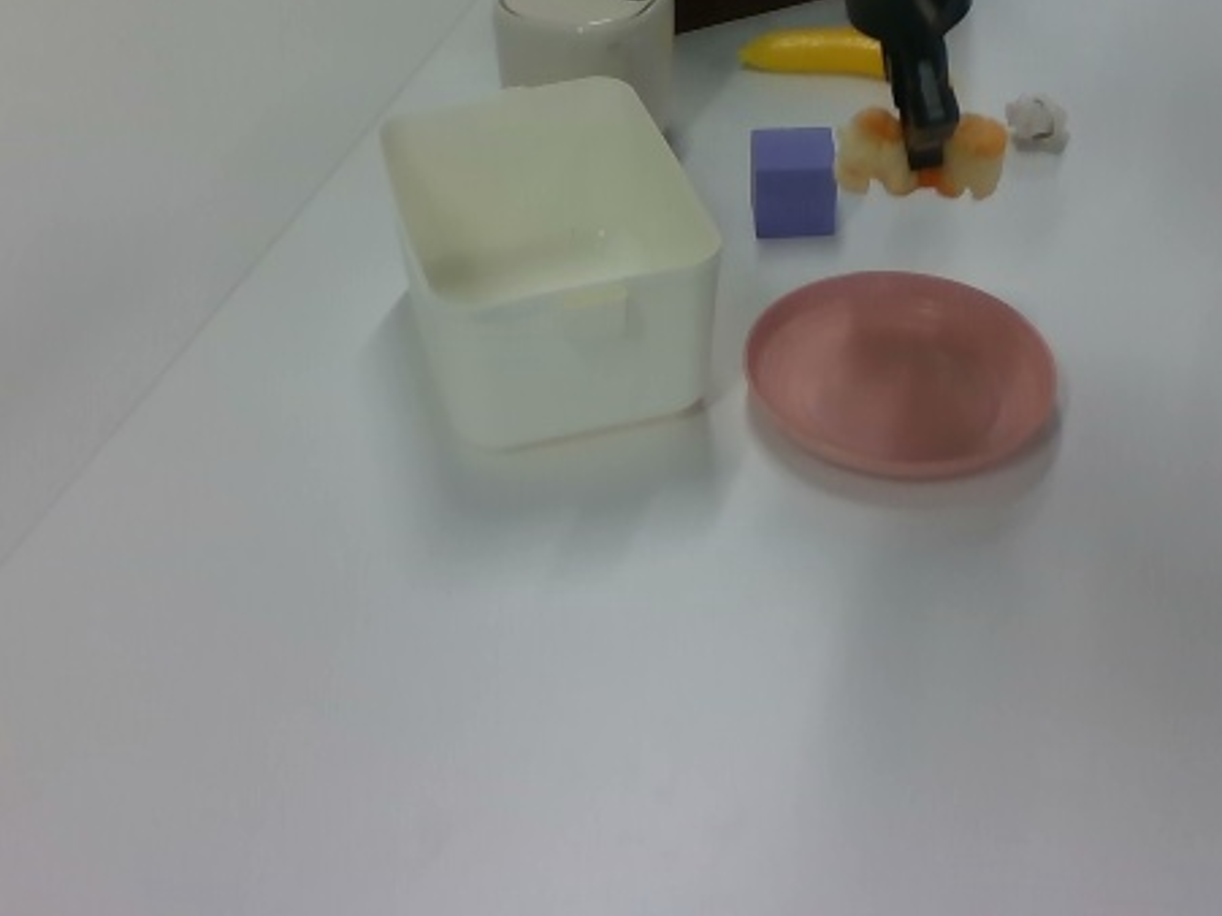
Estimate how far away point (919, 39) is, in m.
0.977
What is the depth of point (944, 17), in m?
0.971
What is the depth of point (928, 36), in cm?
97.6
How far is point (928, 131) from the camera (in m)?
1.003
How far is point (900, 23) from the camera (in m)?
0.969
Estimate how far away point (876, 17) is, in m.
0.975
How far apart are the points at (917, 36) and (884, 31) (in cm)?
1.9
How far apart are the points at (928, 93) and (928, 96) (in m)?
0.002
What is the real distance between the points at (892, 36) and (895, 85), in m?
0.053
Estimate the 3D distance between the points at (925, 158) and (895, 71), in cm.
8.0
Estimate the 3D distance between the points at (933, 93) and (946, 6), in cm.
5.5
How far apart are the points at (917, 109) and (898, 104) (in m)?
0.032
